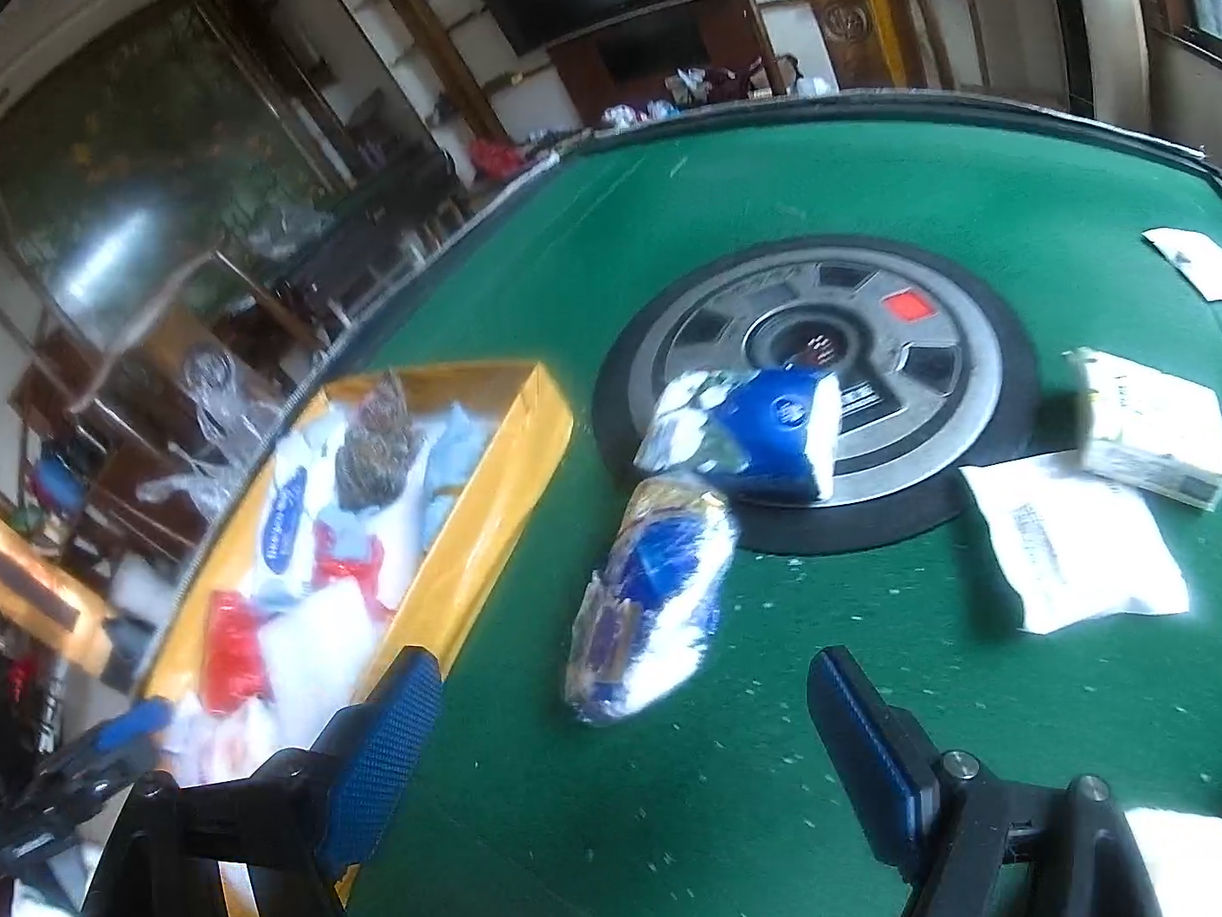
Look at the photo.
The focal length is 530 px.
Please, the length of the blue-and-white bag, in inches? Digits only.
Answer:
3.4
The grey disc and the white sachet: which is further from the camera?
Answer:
grey disc
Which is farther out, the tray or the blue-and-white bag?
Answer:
tray
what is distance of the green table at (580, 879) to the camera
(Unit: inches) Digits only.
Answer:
5.8
